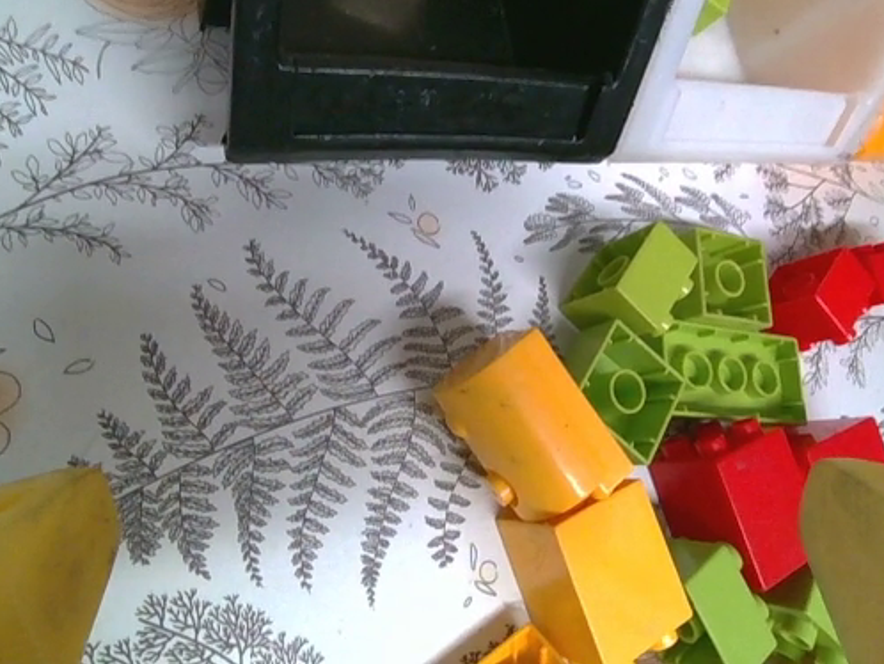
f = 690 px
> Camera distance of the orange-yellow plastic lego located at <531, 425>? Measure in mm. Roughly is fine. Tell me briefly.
Approximately 179 millimetres.
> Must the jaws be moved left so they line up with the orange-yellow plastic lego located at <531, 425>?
No
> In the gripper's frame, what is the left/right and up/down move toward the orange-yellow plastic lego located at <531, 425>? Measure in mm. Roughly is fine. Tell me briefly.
Go 21 millimetres to the right and 49 millimetres down.
